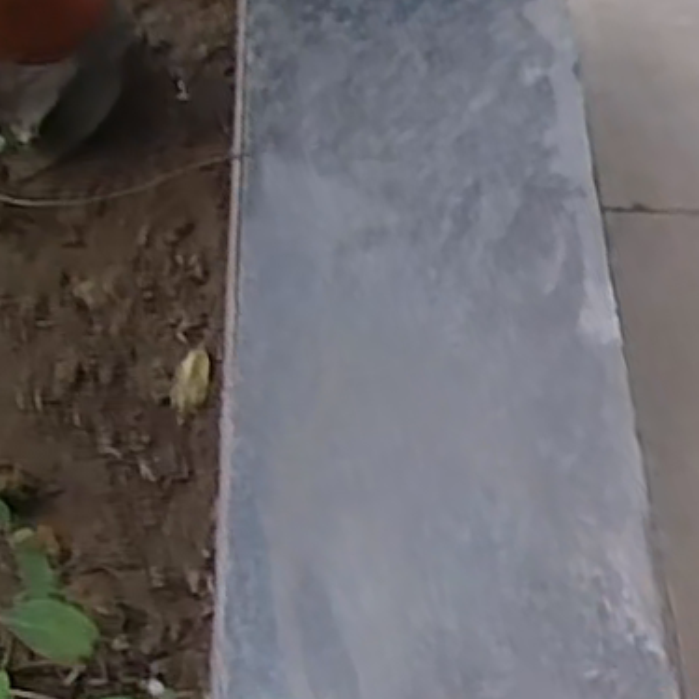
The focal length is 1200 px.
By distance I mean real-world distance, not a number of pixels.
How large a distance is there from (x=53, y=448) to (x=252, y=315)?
0.452 ft

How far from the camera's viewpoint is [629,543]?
0.433 m

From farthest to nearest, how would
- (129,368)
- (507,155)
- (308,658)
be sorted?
(129,368), (507,155), (308,658)

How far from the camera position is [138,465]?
0.545 meters

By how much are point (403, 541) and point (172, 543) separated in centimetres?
14.1

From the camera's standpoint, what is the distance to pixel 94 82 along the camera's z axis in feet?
2.113

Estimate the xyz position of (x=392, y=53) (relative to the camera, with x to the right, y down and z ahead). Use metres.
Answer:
(0.020, -0.135, 0.540)

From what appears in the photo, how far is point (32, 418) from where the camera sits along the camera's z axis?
1.807ft

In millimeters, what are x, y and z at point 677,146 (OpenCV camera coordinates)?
(287, -178, 1054)

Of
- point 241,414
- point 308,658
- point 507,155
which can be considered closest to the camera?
point 308,658

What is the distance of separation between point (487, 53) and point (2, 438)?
281 millimetres

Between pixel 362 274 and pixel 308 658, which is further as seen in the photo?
pixel 362 274

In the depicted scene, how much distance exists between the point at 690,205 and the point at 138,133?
55.7 centimetres

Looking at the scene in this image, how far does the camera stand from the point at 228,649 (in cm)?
40.6

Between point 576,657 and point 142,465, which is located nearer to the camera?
point 576,657

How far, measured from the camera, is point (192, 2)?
27.70 inches

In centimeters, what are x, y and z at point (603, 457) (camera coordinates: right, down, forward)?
(9.3, 3.9, 44.9)

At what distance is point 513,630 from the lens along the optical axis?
0.415 metres

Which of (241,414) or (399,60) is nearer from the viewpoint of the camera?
(241,414)

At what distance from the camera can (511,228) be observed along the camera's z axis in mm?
497

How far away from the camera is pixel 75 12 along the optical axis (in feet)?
1.929

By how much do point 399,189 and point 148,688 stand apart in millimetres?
228

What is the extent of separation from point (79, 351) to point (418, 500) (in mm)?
212
